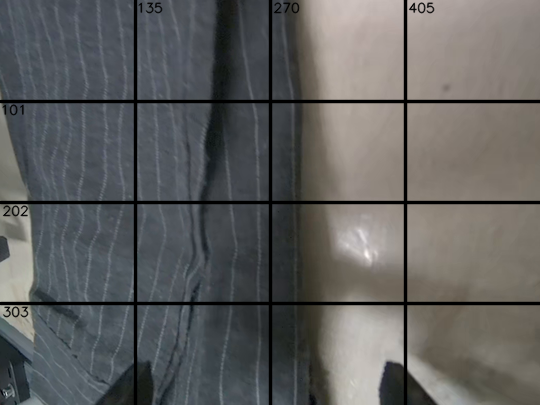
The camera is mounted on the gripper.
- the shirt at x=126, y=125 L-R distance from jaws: 5.0 centimetres left
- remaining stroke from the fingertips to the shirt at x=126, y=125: 6.4 centimetres
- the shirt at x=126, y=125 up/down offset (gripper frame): 4.9 centimetres up
